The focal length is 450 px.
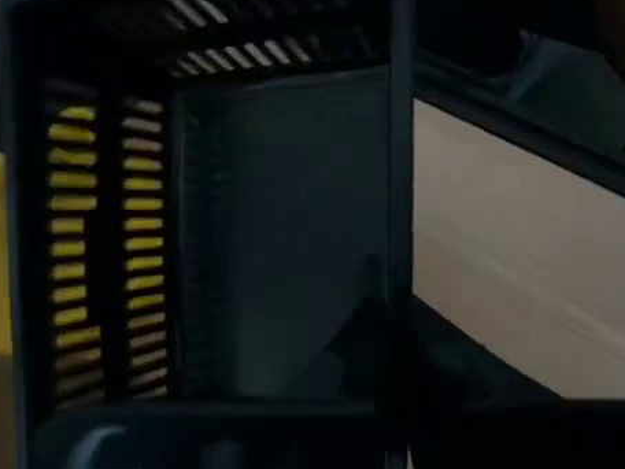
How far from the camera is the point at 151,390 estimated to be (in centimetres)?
16.0

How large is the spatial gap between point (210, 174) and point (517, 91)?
7.54 inches

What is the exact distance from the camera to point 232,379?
0.536 feet

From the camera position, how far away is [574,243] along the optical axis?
8.37 inches

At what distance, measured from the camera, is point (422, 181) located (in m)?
0.248

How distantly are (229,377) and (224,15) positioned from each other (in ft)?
0.396

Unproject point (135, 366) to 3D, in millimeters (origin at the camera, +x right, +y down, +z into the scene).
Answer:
(-60, 45, 156)

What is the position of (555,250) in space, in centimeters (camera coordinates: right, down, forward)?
(12.4, 0.8, 21.5)

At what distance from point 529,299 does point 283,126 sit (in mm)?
150

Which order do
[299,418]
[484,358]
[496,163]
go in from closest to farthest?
[299,418] → [484,358] → [496,163]

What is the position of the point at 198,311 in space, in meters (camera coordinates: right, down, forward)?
(-0.042, 0.029, 0.168)

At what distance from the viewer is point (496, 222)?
22.9 centimetres

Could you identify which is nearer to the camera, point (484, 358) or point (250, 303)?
point (484, 358)

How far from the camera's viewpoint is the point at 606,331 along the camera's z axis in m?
0.198

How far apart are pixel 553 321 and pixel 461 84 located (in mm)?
142

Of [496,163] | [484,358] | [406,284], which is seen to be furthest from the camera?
[496,163]

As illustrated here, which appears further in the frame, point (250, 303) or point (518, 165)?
point (518, 165)

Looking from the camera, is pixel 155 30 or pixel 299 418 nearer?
pixel 299 418

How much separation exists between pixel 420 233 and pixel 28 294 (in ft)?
0.585

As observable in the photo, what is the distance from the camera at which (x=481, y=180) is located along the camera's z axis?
23.7 centimetres

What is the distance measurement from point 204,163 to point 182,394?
0.085 m

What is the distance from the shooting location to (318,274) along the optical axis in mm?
152

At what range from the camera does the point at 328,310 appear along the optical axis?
0.151 meters
